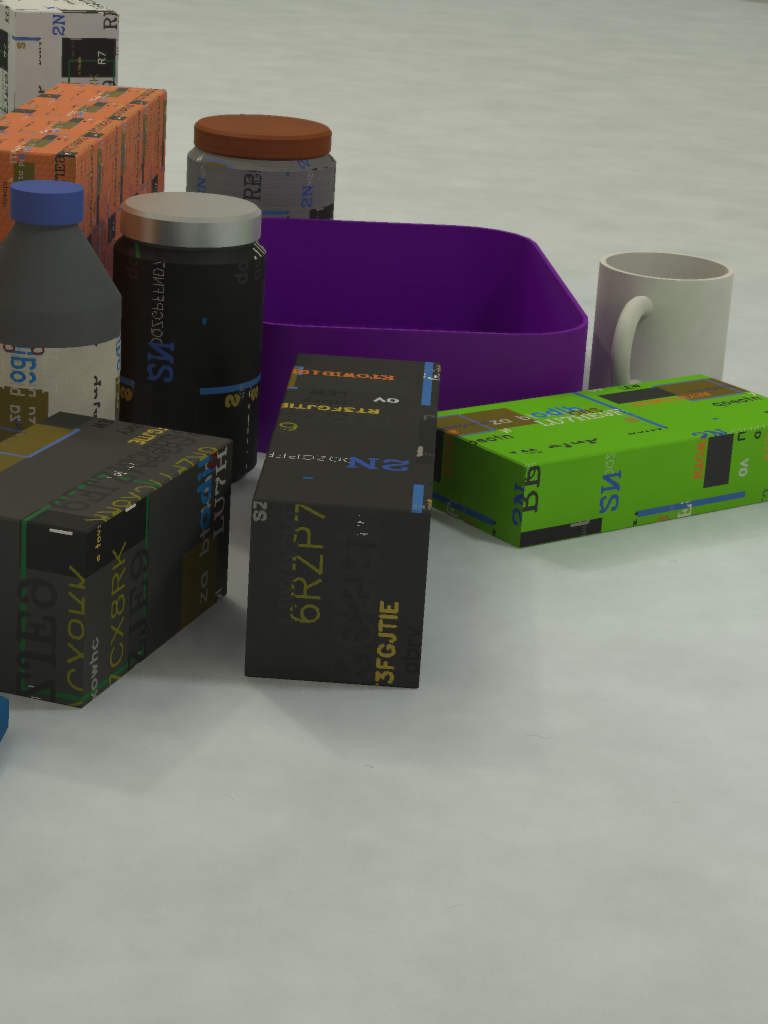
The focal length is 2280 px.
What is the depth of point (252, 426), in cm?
105.1
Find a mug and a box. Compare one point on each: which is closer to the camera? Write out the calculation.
Mug: pixel (659, 318), depth: about 117.2 cm
Box: pixel (601, 459), depth: about 100.5 cm
Depths: 100.5 < 117.2
Answer: box
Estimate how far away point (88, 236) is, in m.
1.028
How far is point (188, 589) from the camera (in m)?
0.877
